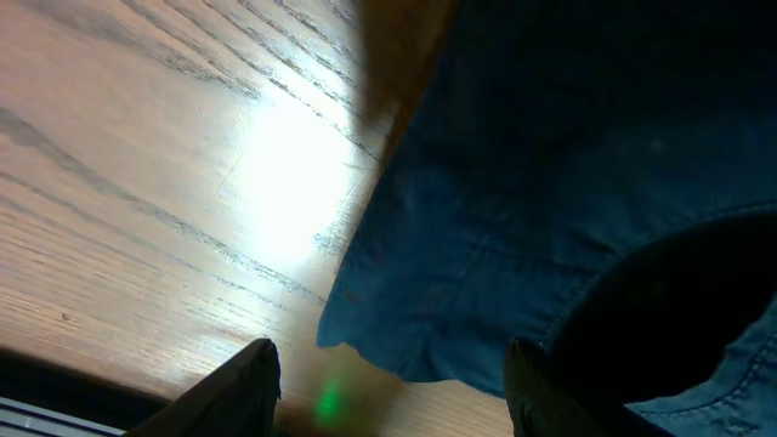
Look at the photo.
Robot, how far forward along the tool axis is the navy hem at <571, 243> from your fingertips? approx. 5.7cm
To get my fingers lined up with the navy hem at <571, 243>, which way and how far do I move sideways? 6.8cm to the right
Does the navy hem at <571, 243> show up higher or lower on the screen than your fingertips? higher
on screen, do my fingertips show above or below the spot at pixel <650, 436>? above
